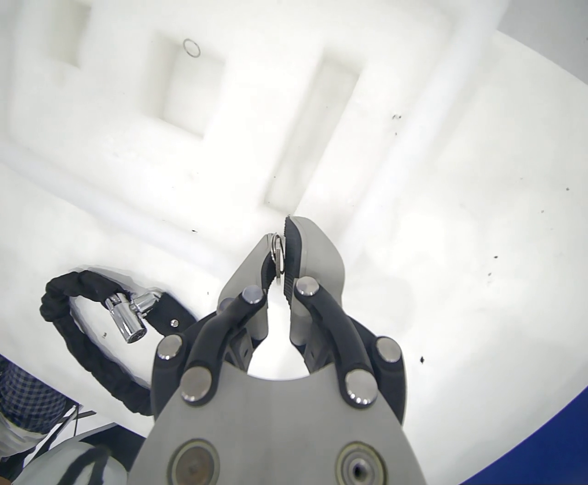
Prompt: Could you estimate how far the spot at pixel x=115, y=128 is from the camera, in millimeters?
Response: The camera is 156 mm from the spot at pixel x=115, y=128.

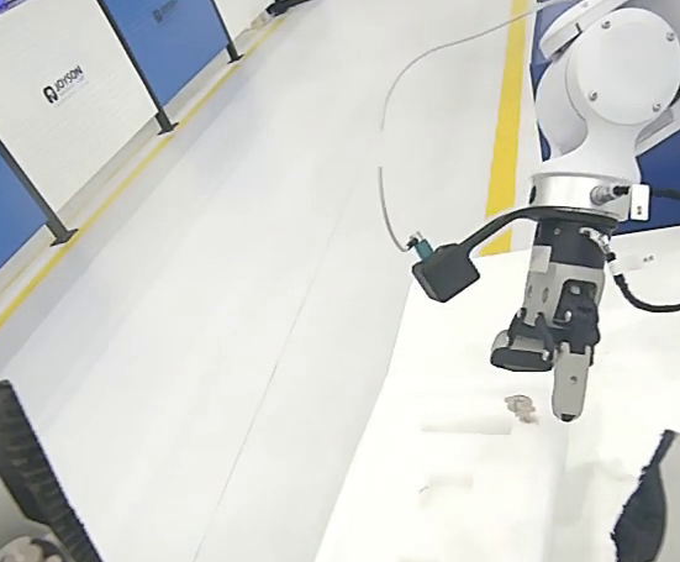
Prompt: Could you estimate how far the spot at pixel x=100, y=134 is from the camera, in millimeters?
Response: The camera is 4045 mm from the spot at pixel x=100, y=134.

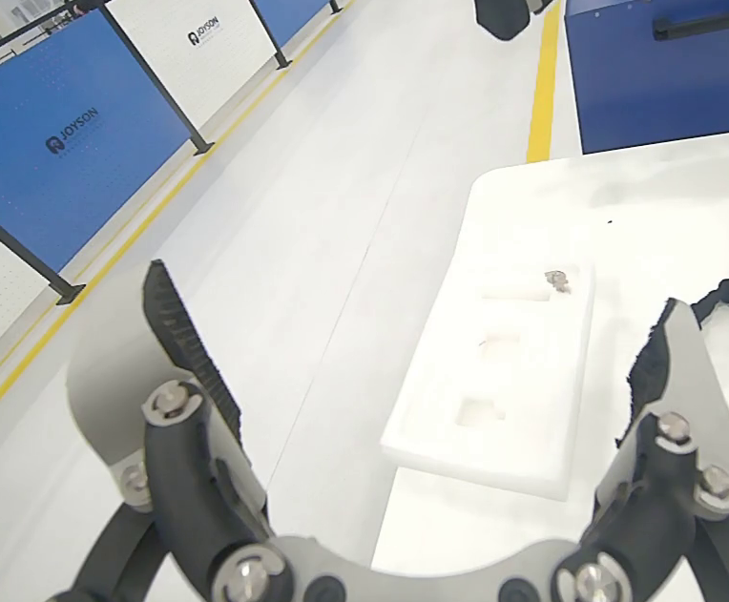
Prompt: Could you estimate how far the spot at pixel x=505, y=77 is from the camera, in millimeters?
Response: The camera is 2374 mm from the spot at pixel x=505, y=77.

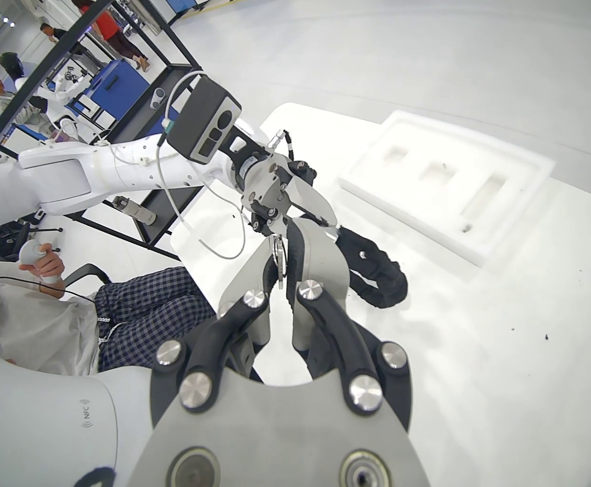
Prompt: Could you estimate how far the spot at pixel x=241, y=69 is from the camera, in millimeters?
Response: The camera is 2187 mm from the spot at pixel x=241, y=69.

